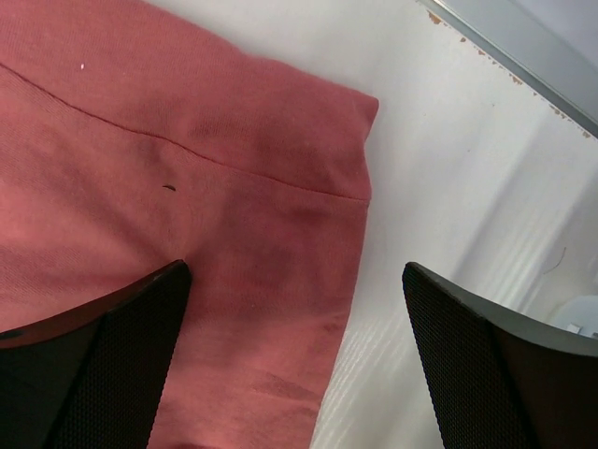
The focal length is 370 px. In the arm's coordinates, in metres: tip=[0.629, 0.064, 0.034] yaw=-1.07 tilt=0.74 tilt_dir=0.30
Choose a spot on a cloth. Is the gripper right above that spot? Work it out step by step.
Cloth: pixel (159, 145)
Going straight down, the gripper lands at: (292, 265)
Offset right in the picture ≈ -0.051 m
Offset up in the picture ≈ 0.048 m
Picture right, in the arm's axes = (cos(yaw), sin(yaw)) = (cos(-1.07), sin(-1.07)) = (0.480, -0.877)
Picture up, in the arm's axes = (-sin(yaw), cos(yaw)) = (0.877, 0.480)
Move = offset right * picture right + offset up * picture up = -0.051 * (0.480, -0.877) + 0.048 * (0.877, 0.480) = (0.018, 0.068) m
Goal = tip + move = (0.629, 0.064) + (0.018, 0.068) = (0.647, 0.132) m
Distance to move = sqrt(0.018^2 + 0.068^2) = 0.070 m
Lined up (within 0.02 m)? 0.070 >= 0.02, so no
